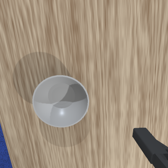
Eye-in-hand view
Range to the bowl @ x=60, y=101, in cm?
35.4cm

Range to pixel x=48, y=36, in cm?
31.4cm

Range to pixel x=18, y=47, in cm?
31.4cm

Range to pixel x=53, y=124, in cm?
33.1cm

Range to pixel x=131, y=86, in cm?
36.4cm

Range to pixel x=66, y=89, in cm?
34.7cm

